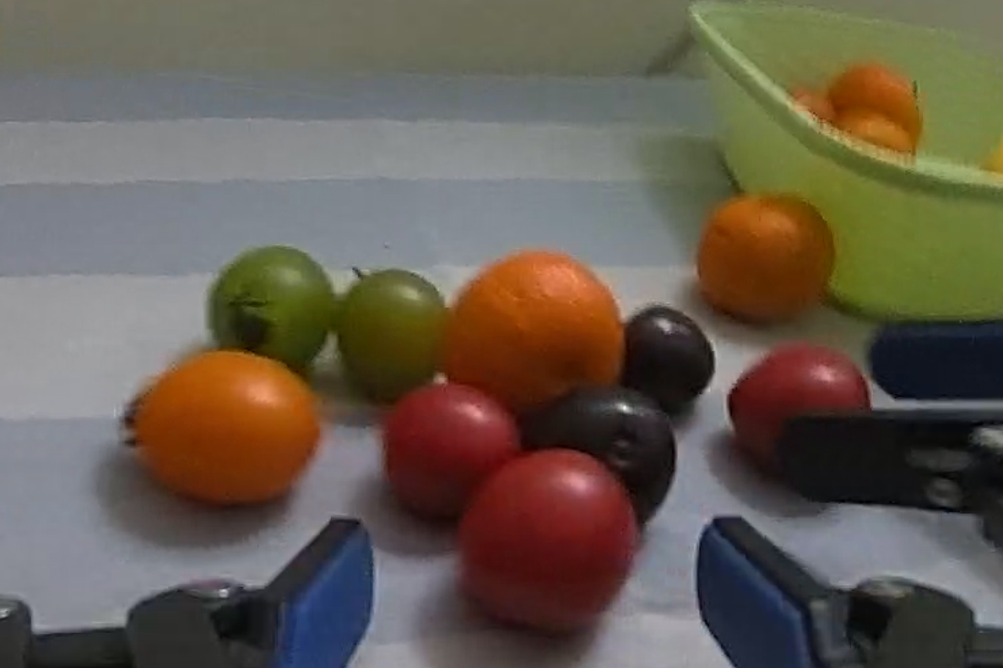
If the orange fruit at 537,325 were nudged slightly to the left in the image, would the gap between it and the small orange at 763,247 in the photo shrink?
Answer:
No
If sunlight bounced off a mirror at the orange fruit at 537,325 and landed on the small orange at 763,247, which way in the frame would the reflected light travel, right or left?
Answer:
Right
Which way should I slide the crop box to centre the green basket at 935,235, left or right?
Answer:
Right
